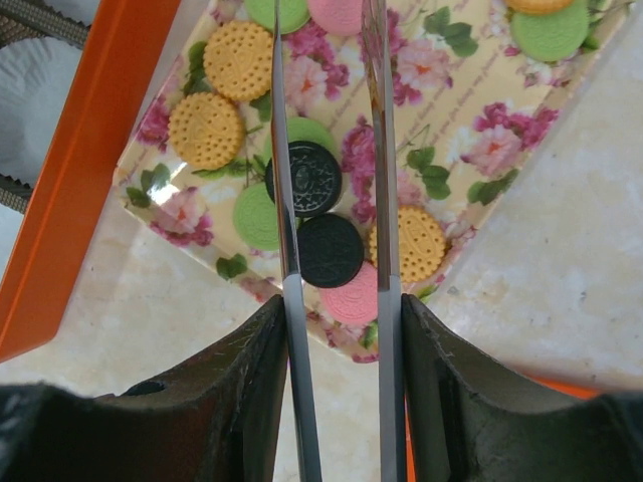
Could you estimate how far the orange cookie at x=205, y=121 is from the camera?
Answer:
0.273 m
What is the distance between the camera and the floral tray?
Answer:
0.271 m
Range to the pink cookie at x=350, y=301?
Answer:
0.285 m
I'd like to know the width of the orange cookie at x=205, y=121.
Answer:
0.049 m
